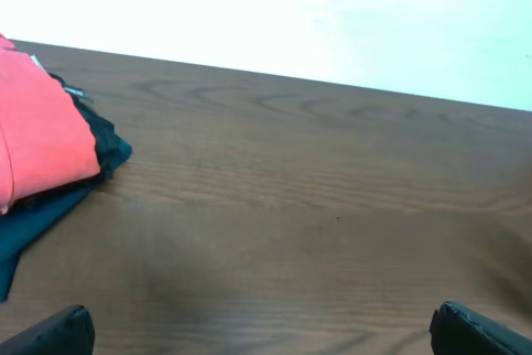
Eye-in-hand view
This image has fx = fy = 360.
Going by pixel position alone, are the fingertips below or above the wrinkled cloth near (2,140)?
below

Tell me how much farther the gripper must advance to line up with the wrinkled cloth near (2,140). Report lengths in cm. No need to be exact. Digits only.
21

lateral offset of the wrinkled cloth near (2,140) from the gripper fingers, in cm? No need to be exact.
left by 21

